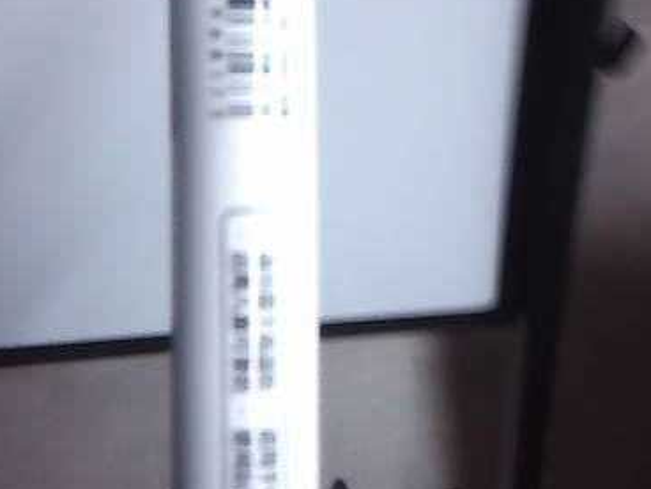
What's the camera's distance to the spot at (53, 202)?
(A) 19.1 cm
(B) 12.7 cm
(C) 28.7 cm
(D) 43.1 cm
D

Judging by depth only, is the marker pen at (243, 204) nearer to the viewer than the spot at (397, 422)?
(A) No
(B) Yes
B

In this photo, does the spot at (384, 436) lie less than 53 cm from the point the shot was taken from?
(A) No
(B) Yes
A

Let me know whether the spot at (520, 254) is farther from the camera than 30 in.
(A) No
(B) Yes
A

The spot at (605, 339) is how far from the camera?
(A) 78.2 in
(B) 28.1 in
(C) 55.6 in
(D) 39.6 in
C

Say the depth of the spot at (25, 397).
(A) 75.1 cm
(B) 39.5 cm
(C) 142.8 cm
C

